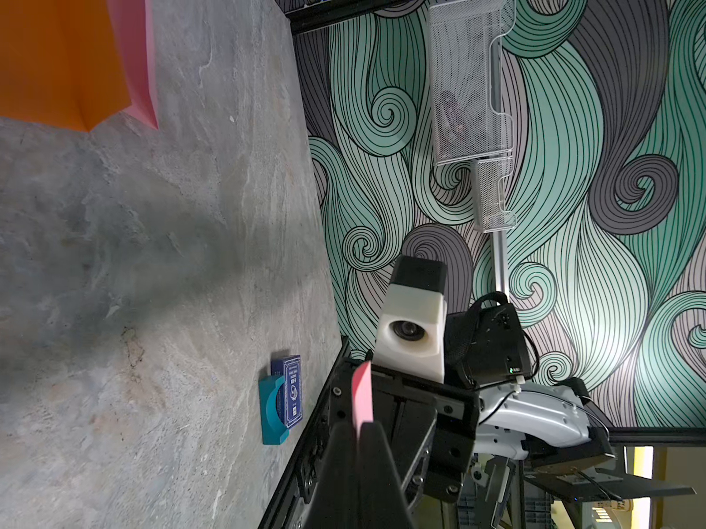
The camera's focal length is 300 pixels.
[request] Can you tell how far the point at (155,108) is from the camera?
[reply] 27 centimetres
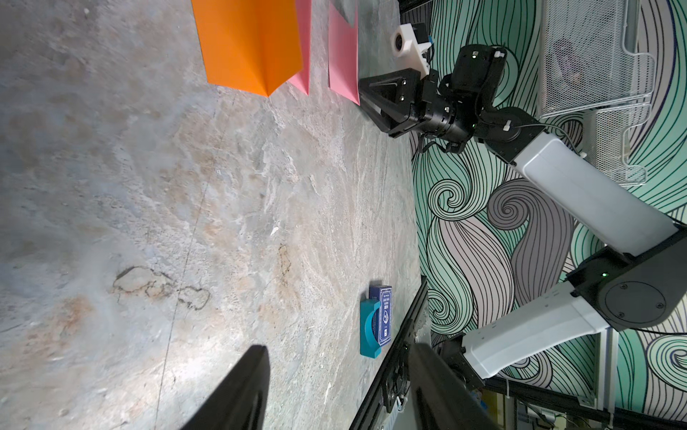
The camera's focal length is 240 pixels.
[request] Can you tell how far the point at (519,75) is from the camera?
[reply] 57 centimetres
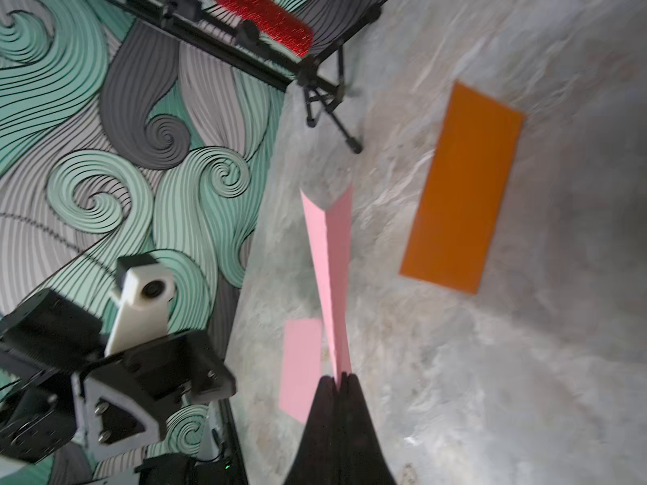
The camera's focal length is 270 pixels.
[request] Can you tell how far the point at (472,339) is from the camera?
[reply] 18 centimetres
